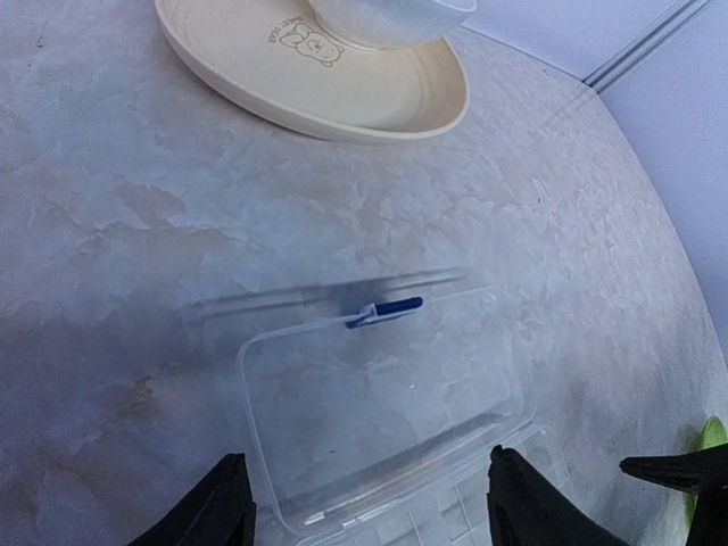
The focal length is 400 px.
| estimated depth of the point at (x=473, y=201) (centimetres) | 23.2 |
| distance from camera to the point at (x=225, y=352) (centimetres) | 13.1 |
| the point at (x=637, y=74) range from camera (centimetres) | 54.4 |
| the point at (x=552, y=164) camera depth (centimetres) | 31.5 |
